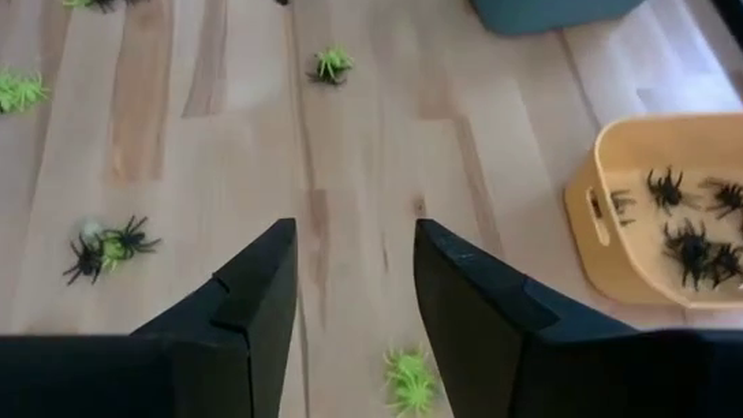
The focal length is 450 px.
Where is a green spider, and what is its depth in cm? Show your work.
Position in the image: (335, 62)
Edge pixels: (317, 65), (353, 65)
Span in pixels = 353 - 317 = 36 px
True span ≈ 2.7 cm
Depth = focal length × true span / span in pixels = 450 × 2.7 / 36 = 33.8 cm
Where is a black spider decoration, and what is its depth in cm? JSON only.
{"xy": [669, 197], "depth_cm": 28.7}
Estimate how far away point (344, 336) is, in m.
0.260
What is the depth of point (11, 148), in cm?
31.5
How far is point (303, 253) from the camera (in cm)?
28.1
